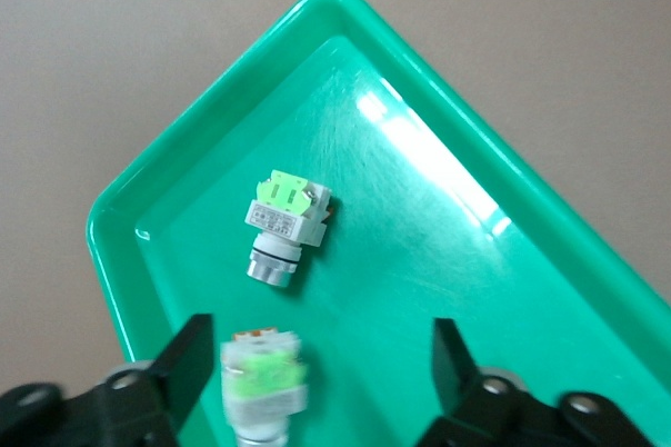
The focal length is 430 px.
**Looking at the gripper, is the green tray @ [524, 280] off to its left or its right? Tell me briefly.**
Should be right.

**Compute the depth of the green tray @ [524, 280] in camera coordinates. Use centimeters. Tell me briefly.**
Roughly 20.9 centimeters.

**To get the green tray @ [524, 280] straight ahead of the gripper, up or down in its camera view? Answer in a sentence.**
It's up.

